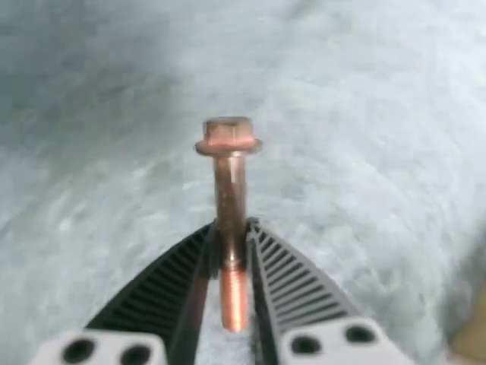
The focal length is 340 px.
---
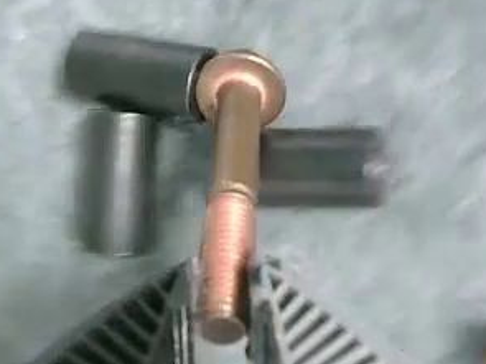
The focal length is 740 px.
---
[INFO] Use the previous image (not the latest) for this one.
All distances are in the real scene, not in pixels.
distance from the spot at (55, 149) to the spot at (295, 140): 14cm
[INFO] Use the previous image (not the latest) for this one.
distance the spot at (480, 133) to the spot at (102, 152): 30cm
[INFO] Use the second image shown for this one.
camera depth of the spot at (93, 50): 19cm
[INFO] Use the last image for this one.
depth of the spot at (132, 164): 18cm
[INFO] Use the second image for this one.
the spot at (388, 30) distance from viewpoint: 17cm
